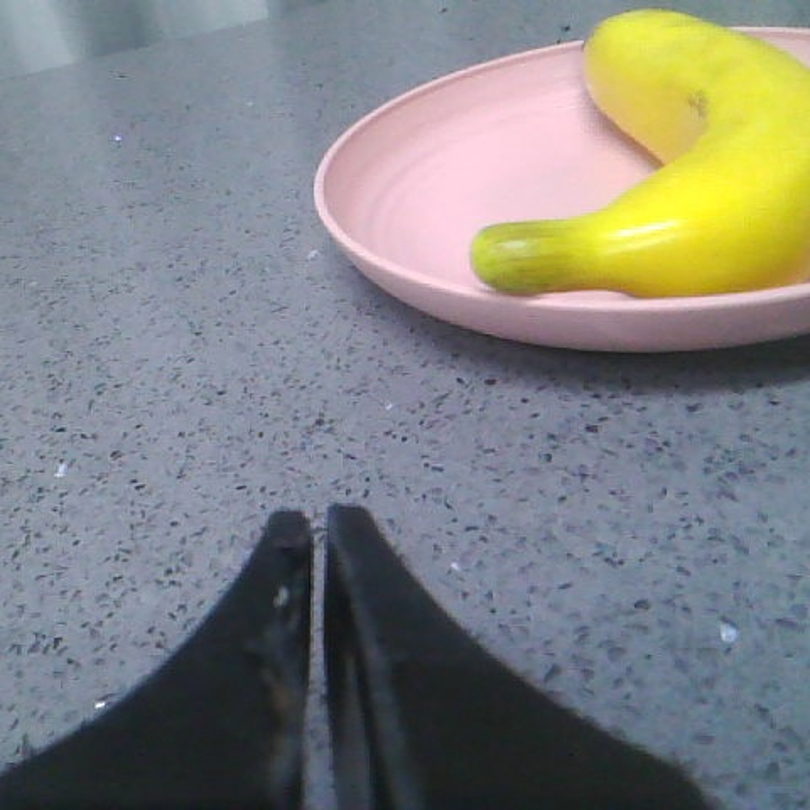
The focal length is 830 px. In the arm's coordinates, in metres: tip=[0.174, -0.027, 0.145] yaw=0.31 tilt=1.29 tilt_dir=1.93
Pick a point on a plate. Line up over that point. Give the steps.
Plate: at (448, 186)
Going straight down, the gripper lands at: (338, 760)
Error right in the image ≈ 0.048 m
Error up in the image ≈ 0.218 m
Image right, in the arm's axes = (cos(yaw), sin(yaw)) = (cos(0.31), sin(0.31)) = (0.952, 0.305)
Image up, in the arm's axes = (-sin(yaw), cos(yaw)) = (-0.305, 0.952)
Move = error right × image right + error up × image up = 0.048 × (0.952, 0.305) + 0.218 × (-0.305, 0.952) = (-0.021, 0.222) m
Goal = tip + move = (0.174, -0.027) + (-0.021, 0.222) = (0.153, 0.195) m
Distance to move = √((-0.021)² + 0.222²) = 0.223 m
Lined up already (within 0.02 m)? 0.223 ≥ 0.02, so no
